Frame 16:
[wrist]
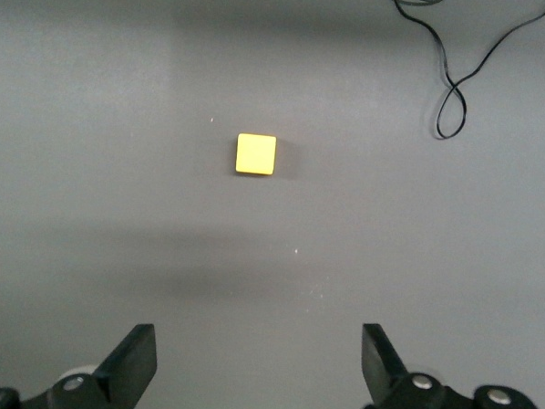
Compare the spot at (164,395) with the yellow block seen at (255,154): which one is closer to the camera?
the yellow block seen at (255,154)
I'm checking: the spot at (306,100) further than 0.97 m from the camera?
no
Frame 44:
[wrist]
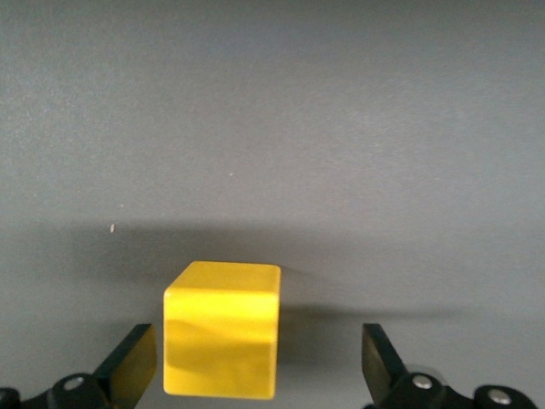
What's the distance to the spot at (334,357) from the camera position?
0.199 m
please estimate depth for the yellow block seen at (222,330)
0.144 m
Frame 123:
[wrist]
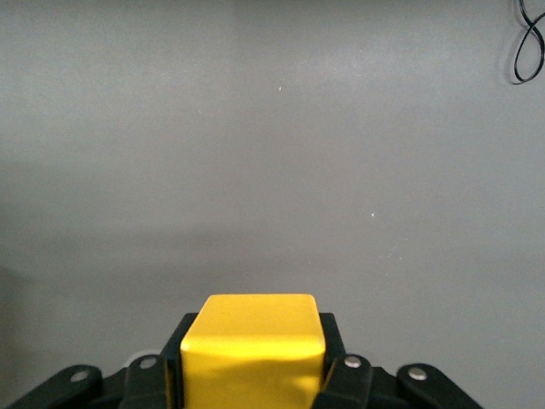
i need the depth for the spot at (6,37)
0.511 m
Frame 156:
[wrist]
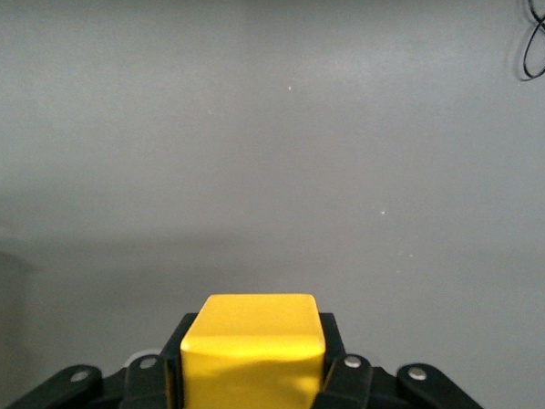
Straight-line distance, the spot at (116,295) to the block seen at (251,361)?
0.553 m
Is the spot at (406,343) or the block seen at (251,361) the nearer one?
the block seen at (251,361)
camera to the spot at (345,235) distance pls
0.555 m
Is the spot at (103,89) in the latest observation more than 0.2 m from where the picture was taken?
yes
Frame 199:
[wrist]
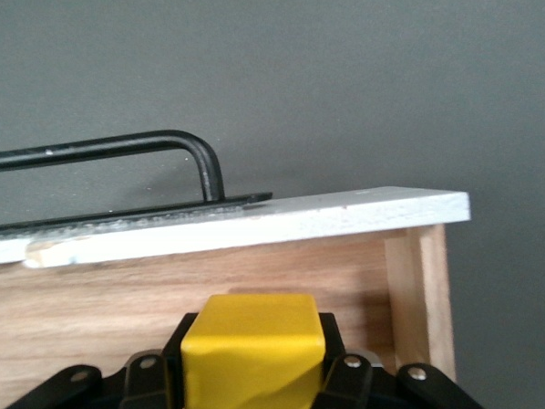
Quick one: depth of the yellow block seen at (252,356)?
0.114 m
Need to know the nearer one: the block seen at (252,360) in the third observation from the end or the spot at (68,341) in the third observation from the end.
the block seen at (252,360) in the third observation from the end
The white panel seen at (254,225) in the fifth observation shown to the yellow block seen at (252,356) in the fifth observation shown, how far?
0.044 m
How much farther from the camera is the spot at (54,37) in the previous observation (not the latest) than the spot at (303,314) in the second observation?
0.312 m
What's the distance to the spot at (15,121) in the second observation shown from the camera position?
0.192 m
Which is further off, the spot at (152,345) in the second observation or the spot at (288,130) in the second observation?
the spot at (288,130) in the second observation
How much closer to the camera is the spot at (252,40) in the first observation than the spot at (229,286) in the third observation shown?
0.080 m
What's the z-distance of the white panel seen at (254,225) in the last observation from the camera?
0.106 m
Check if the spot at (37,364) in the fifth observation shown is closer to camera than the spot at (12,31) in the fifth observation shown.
yes
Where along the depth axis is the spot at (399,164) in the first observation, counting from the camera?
0.523 m
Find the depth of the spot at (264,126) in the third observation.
0.521 m
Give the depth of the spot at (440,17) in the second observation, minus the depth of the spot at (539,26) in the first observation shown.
-0.303 m
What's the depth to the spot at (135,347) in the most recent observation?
0.182 m
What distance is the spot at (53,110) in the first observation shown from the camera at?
0.519 m
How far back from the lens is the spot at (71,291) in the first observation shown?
0.568 m
